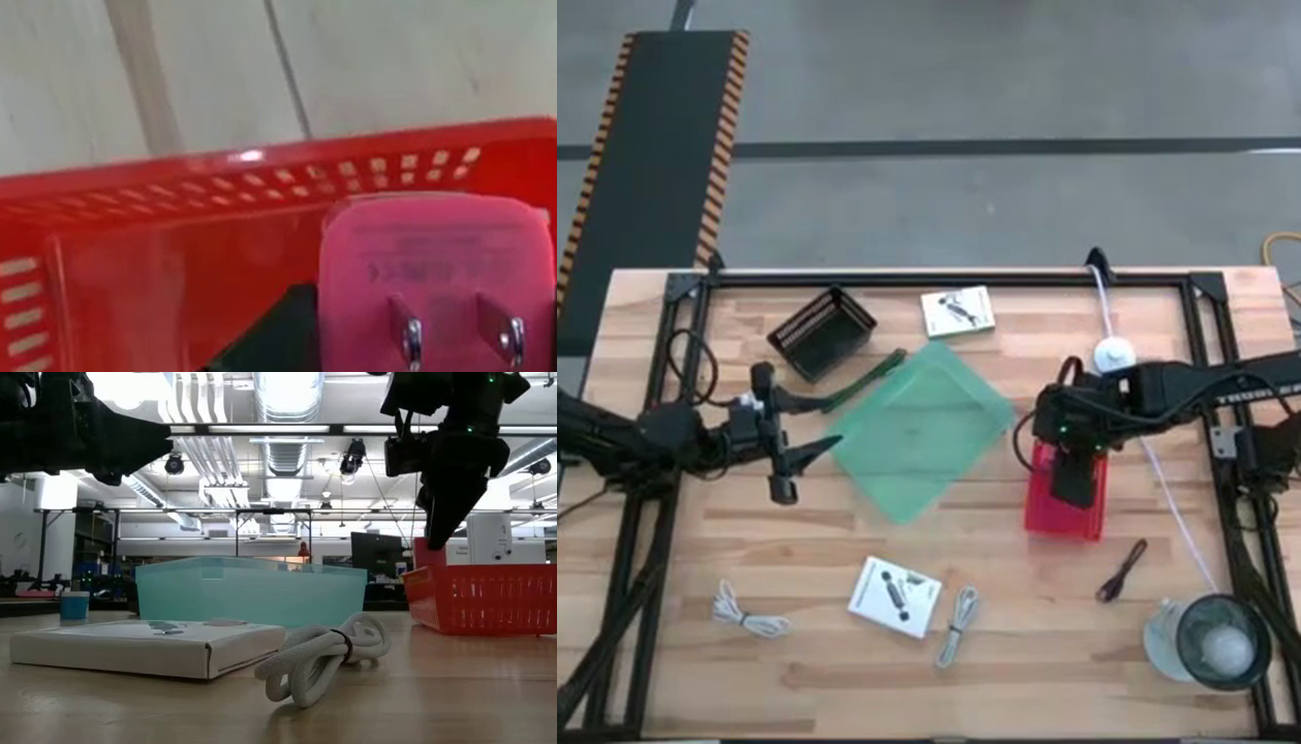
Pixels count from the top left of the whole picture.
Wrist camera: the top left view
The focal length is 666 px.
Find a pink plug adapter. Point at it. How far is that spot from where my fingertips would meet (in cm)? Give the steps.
Where the fingertips would meet: at (445, 319), depth ≈ 10.9 cm
Pink plug adapter: at (436, 330), depth ≈ 9.5 cm
Ahead = object depth − fingertip depth = 9.5 − 10.9 = -1.4 cm
Right of the fingertips ≈ -0.3 cm
Down from the fingertips ≈ -0.1 cm
Total distance = √(ahead² + right² + down²) = √((-1.4)² + (-0.3)² + (-0.1)²) = 1.4 cm
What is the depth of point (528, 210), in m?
0.10
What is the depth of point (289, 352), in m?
0.08
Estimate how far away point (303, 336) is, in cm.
8.4
